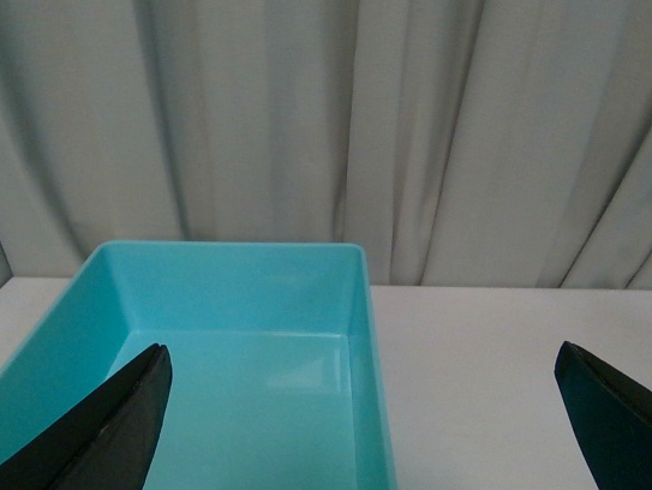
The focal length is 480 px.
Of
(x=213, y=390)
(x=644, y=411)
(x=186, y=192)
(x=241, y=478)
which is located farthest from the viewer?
(x=186, y=192)

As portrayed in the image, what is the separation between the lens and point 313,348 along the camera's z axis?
17.85 inches

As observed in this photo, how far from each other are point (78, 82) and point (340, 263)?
288mm

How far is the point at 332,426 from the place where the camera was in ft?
1.25

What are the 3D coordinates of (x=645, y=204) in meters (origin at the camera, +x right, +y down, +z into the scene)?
(0.322, -0.041, 0.489)

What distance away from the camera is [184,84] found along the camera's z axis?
42.8 cm

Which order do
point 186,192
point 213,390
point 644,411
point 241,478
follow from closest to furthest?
point 644,411 → point 241,478 → point 213,390 → point 186,192

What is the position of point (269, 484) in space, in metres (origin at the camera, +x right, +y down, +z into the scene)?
(-0.040, 0.169, 0.335)

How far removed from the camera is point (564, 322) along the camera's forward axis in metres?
0.51

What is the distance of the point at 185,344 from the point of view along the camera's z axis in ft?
1.49

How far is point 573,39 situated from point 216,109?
30.4 cm

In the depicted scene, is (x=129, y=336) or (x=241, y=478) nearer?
(x=241, y=478)

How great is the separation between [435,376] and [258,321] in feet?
0.57

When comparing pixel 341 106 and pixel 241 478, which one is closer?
pixel 241 478

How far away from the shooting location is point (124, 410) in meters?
0.08

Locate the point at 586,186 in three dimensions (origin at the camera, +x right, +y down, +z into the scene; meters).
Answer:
(0.263, -0.059, 0.489)

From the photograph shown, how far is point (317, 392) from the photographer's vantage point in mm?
410

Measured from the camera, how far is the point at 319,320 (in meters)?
0.46

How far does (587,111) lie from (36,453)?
47.6cm

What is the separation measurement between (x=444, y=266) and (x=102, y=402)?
48.8 cm

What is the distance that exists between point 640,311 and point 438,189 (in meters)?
0.27

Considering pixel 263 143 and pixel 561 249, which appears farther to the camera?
pixel 561 249

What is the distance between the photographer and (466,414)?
40.3 cm
